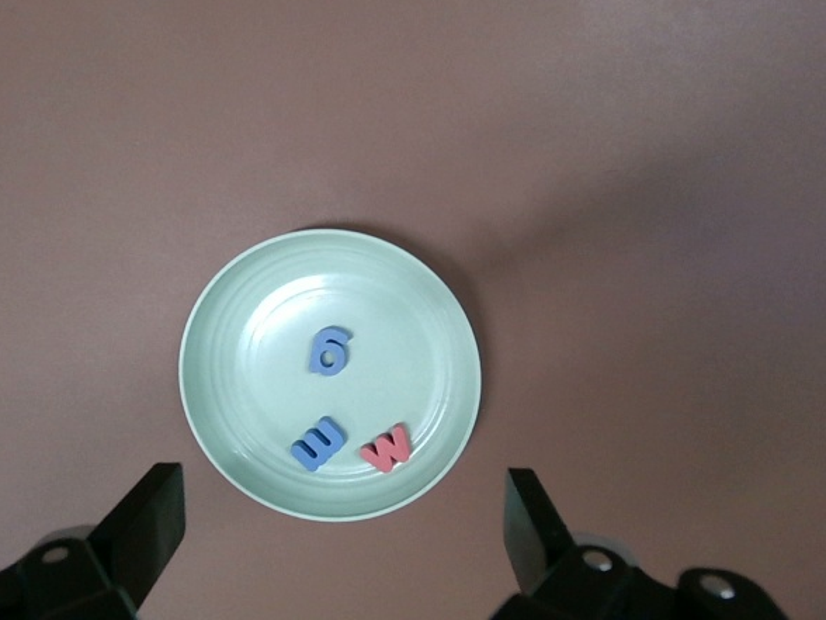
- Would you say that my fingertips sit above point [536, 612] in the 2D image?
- Yes.
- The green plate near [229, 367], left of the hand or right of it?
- Confirmed: left.
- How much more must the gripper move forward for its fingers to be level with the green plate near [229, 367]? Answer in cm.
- Roughly 21.4 centimetres.
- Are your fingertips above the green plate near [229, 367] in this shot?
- No.
